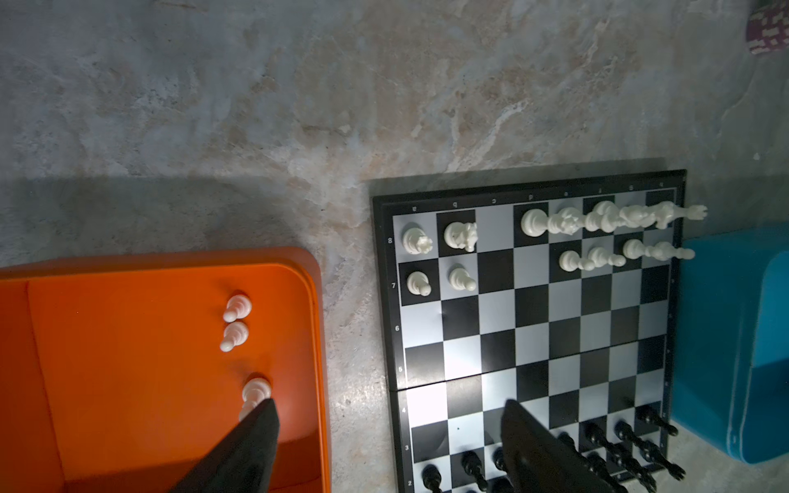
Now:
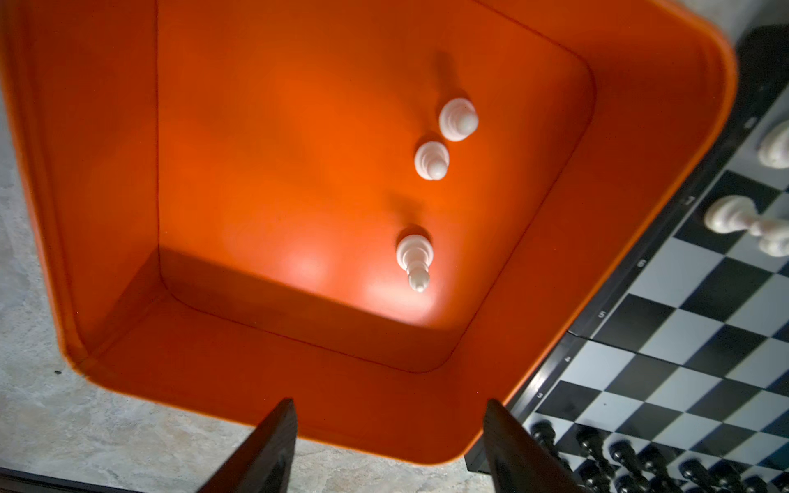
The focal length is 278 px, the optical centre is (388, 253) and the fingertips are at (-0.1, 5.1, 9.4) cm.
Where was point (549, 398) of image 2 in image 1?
[415, 446]
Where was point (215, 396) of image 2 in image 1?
out of view
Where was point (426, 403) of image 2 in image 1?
out of view
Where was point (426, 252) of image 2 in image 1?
[259, 389]
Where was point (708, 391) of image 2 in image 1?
[516, 380]
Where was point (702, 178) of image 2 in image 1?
[390, 272]
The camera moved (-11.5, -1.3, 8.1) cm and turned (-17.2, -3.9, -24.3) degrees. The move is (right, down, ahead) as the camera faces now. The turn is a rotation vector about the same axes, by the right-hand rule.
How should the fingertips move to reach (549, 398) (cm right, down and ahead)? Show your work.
Same point in image 1: (415, 446)
Lens distortion: small
With the camera's turn undone = (415, 446) rotated by (17.2, 3.9, 24.3) degrees = (374, 342)
Parallax in x = 374 - 549 = -175 px
Pixels from centre = 374 - 388 = -14 px
Depth = (focal length × move right - pixels from centre × move ahead) / parallax = (278 × (-11.5) - (-14) × 8.1) / (-175) = (-3197 - (-113.4)) / (-175) = -3083.6 / (-175) = 17.6 cm
Right of the camera ≈ 10.2 cm
Down from the camera ≈ 8.7 cm
From the fingertips = (right, down, depth) - fingertips = (10.2, 8.7, 17.6) - (-0.1, 5.1, 9.4) = (10.3, 3.6, 8.2) cm
Between the fingers? no
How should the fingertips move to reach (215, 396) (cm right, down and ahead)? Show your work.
Same point in image 1: out of view, so can't triangulate
Depth ≈ 13.2 cm
Right of the camera ≈ -8.2 cm
Down from the camera ≈ 6.3 cm
From the fingertips = (right, down, depth) - fingertips = (-8.2, 6.3, 13.2) - (-0.1, 5.1, 9.4) = (-8.1, 1.2, 3.8) cm
Between the fingers? no
